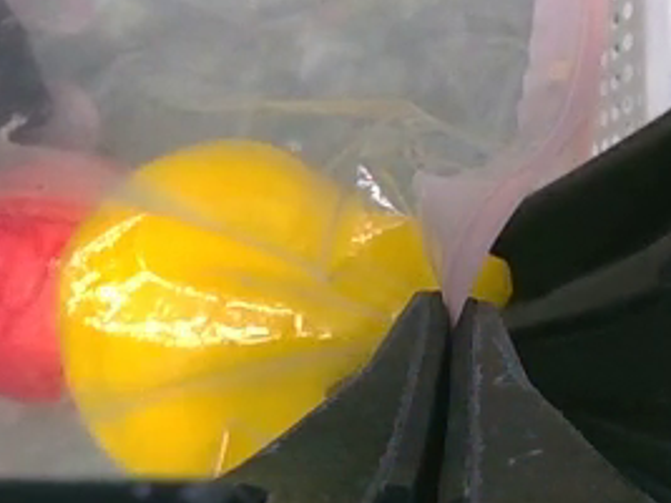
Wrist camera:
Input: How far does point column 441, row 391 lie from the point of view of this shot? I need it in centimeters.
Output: 10.9 centimeters
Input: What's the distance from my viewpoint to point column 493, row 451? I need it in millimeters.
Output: 87 millimeters
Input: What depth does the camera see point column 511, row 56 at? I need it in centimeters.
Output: 38.5 centimeters
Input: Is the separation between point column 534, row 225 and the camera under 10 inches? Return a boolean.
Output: true
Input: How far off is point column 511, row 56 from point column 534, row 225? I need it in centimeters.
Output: 21.0 centimeters
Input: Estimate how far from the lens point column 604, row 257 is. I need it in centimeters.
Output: 18.7 centimeters
